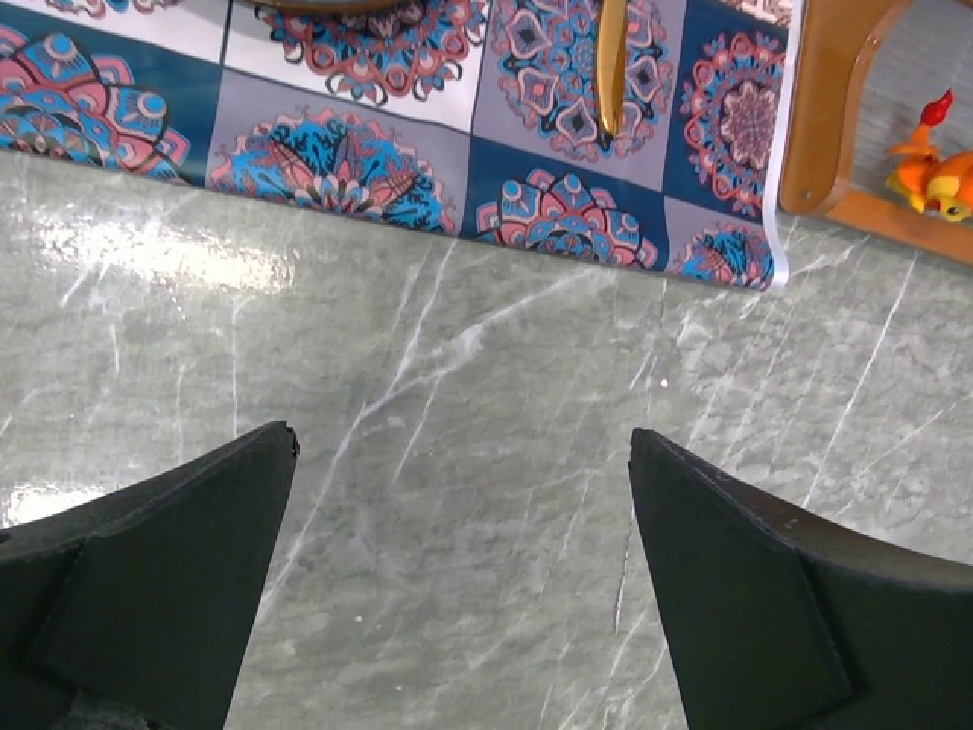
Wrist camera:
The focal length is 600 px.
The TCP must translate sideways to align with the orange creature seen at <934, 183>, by 26.0 cm right.
